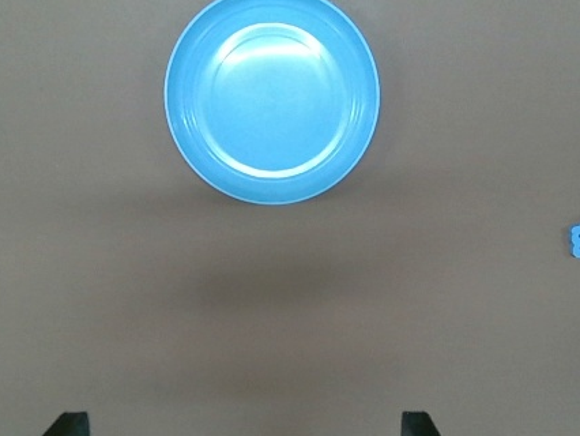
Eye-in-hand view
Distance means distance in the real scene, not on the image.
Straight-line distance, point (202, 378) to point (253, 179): 23.5 cm.
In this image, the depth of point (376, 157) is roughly 52.7 cm.
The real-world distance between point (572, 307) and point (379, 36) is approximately 35.9 cm.
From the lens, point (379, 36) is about 49.7 cm away.
